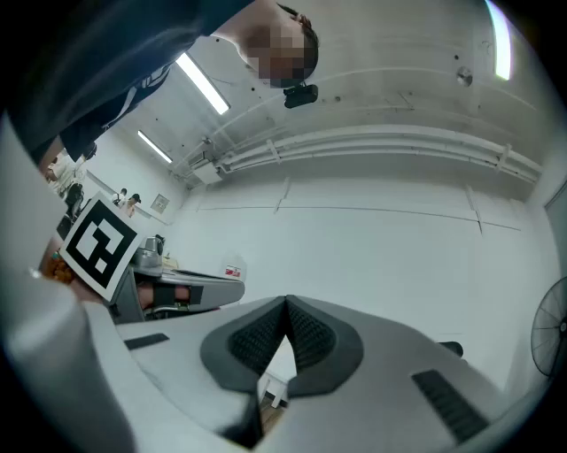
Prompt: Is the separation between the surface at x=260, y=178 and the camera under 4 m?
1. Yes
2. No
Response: 1.

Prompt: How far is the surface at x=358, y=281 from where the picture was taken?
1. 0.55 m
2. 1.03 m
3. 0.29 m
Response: 2.

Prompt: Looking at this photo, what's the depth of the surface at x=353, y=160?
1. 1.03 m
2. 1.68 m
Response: 2.

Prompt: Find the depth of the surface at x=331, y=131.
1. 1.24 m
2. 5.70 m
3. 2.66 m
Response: 1.

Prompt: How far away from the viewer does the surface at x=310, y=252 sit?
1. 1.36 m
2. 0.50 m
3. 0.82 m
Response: 1.

